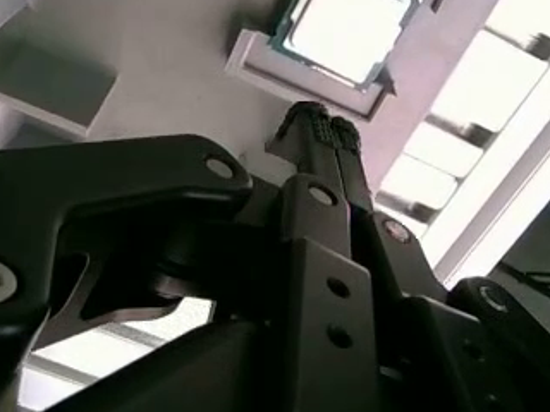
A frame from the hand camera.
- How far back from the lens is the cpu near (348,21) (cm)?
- 21.8 centimetres
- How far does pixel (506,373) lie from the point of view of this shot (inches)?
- 3.7 inches
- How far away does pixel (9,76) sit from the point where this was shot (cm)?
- 21.6 centimetres
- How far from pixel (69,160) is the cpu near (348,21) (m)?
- 0.141 metres
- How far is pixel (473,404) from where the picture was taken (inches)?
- 3.3 inches
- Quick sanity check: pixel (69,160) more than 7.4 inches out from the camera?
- no
